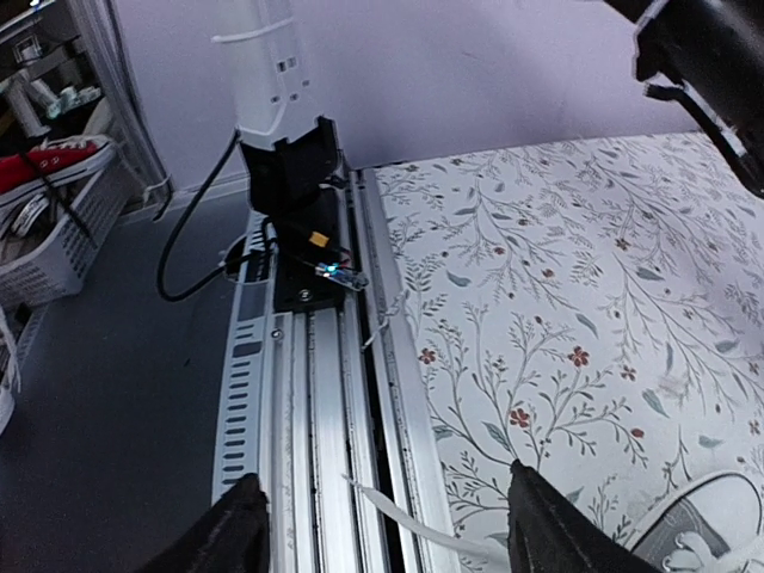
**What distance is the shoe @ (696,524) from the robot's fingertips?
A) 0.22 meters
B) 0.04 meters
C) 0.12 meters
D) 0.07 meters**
A

